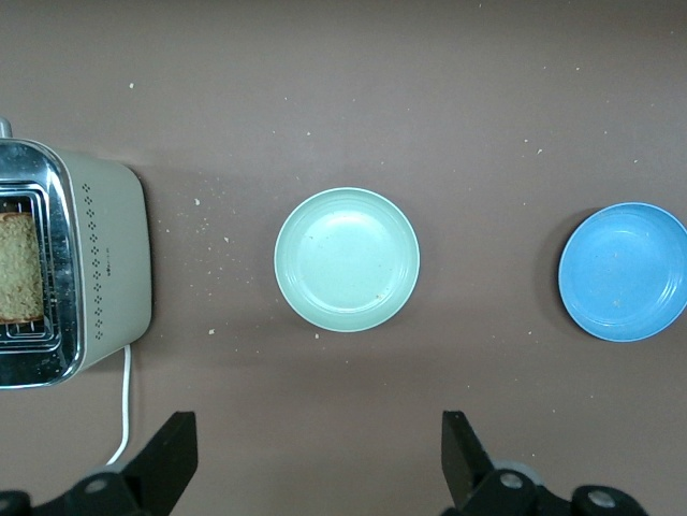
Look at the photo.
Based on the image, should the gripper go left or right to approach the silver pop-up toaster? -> left
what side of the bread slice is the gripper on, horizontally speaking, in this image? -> right
